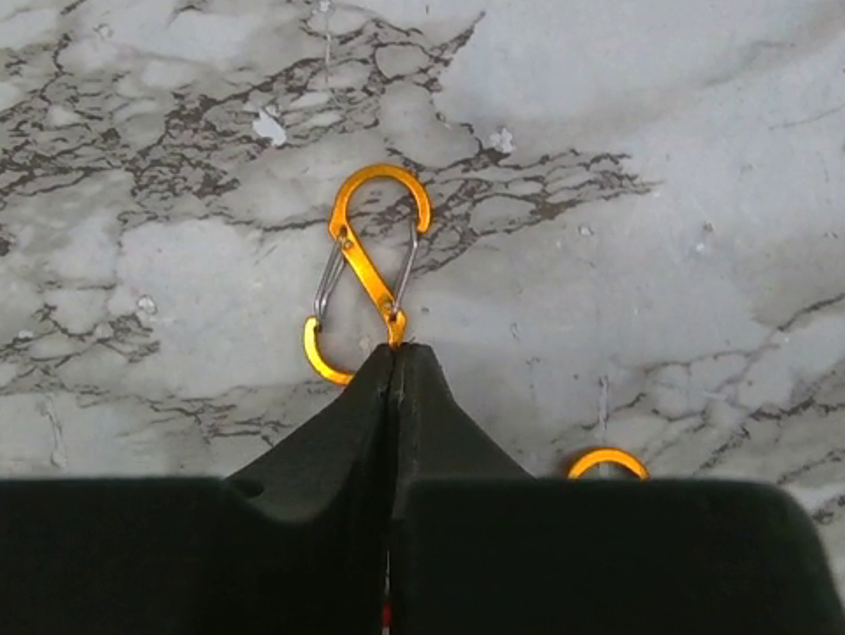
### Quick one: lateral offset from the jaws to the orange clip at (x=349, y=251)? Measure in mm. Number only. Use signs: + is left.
12

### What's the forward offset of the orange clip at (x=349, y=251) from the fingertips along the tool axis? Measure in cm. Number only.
2.5

